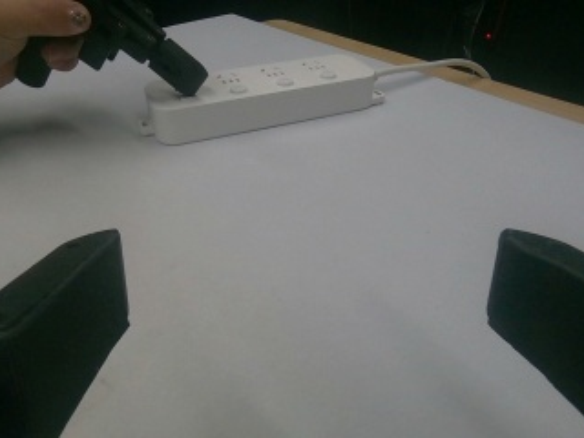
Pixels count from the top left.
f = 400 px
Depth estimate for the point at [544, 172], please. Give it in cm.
30.0 centimeters
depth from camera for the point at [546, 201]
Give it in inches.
10.7 inches
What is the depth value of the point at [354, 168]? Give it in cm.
29.4 centimeters
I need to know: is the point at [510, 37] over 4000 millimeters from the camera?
No
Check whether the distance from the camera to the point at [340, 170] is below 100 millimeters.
No
